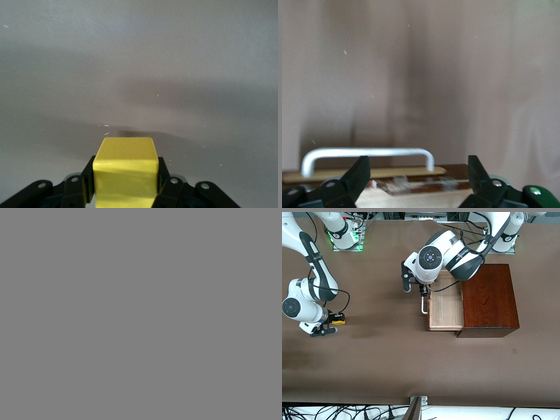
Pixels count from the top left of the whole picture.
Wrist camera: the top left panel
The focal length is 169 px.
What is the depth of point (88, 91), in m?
0.19
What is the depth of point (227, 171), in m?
0.21
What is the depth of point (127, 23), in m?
0.17
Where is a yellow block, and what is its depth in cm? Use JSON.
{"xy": [126, 160], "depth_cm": 13.2}
